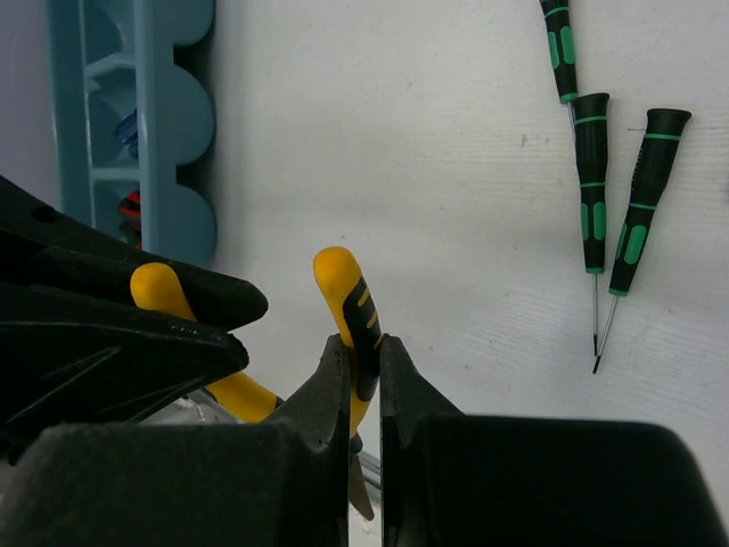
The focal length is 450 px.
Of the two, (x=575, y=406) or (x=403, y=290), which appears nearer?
(x=575, y=406)

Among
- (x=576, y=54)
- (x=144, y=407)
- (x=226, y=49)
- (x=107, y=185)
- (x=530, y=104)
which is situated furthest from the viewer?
(x=107, y=185)

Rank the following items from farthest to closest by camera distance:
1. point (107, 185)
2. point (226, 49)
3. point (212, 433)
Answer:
1. point (107, 185)
2. point (226, 49)
3. point (212, 433)

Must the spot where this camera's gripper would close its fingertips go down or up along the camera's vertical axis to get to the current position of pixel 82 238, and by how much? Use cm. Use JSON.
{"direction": "up", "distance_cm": 3.6}

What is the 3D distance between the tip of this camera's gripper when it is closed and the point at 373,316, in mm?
22

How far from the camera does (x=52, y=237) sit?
0.143m

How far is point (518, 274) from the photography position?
0.944 feet

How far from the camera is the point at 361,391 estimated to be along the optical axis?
13.6 centimetres

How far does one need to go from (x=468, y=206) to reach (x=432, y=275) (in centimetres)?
5.7

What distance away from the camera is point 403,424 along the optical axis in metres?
0.075

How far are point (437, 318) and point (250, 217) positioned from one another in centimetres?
24.4

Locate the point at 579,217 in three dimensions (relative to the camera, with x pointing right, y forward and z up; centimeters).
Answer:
(12.2, 26.0, 3.5)

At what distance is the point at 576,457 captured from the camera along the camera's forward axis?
33 millimetres

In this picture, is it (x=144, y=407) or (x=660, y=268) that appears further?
(x=660, y=268)

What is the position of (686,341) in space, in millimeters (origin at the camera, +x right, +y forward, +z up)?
(165, 232, -34)

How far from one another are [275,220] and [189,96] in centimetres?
15.9

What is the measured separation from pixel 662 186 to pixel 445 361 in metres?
0.178

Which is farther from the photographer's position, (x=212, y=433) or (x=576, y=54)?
(x=576, y=54)

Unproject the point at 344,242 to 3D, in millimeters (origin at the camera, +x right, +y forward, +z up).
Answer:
(-22, 387, 30)

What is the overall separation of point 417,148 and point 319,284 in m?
0.235

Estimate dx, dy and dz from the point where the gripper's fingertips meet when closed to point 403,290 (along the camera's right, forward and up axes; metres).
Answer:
(0.028, 0.201, 0.013)

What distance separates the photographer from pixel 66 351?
13.1cm

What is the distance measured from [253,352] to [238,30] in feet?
1.112

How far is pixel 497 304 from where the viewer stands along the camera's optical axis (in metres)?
0.300

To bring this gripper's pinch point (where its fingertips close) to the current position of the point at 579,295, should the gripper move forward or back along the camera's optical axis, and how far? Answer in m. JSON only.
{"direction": "forward", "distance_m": 0.116}

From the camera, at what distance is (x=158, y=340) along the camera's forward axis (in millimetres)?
128

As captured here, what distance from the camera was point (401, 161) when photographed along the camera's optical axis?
0.339 m
